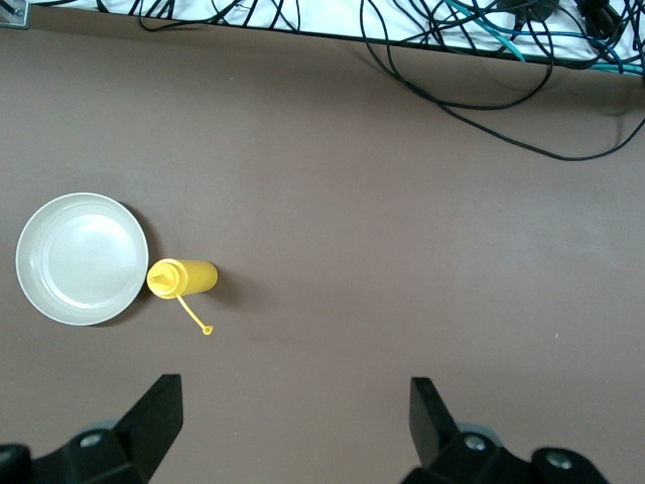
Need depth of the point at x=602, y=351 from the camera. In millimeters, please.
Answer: Approximately 589 mm.
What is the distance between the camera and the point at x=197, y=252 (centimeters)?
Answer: Looks like 60.1 cm.
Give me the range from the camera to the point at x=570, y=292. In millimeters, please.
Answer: The depth is 594 mm.
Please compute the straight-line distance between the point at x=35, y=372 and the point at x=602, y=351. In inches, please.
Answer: roughly 34.2 in
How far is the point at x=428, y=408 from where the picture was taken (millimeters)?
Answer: Looks like 123 mm.
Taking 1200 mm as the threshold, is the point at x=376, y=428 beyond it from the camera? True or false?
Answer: false
